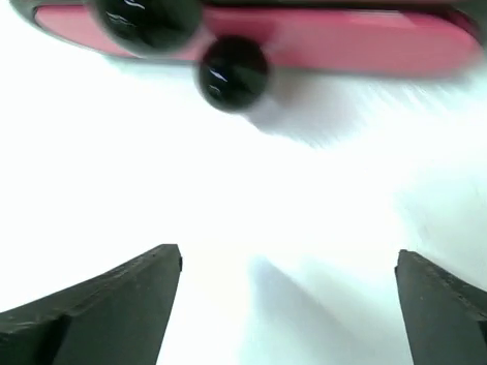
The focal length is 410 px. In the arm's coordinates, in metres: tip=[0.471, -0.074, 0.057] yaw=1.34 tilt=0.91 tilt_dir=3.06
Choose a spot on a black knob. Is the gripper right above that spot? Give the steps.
Black knob: pixel (234, 69)
Going straight down, the gripper lands at: (305, 250)
Error right in the picture ≈ -0.021 m
Error up in the picture ≈ 0.070 m
Picture right, in the arm's axes = (cos(yaw), sin(yaw)) = (cos(1.34), sin(1.34)) = (0.229, 0.973)
Picture up, in the arm's axes = (-sin(yaw), cos(yaw)) = (-0.973, 0.229)
Move = error right * picture right + error up * picture up = -0.021 * (0.229, 0.973) + 0.070 * (-0.973, 0.229) = (-0.073, -0.004) m
New position = tip + move = (0.471, -0.074) + (-0.073, -0.004) = (0.398, -0.078) m
Distance to move = sqrt((-0.073)^2 + (-0.004)^2) = 0.073 m
Lined up (within 0.02 m)? 0.073 >= 0.02, so no
